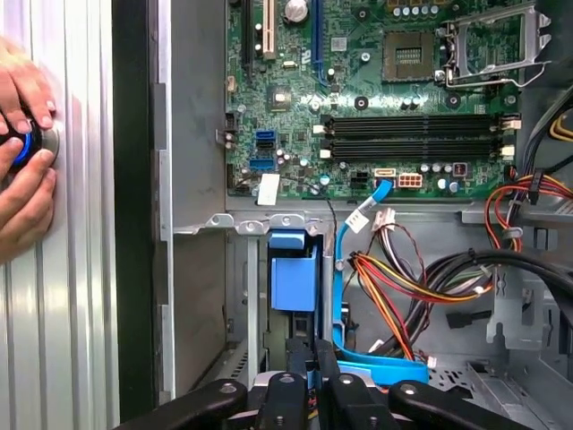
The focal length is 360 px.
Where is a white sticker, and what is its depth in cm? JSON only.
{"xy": [269, 181], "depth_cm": 25.9}
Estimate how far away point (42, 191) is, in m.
0.35
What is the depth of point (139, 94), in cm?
16.6
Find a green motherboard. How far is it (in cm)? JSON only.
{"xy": [371, 80], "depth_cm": 30.0}
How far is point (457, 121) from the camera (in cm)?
28.6
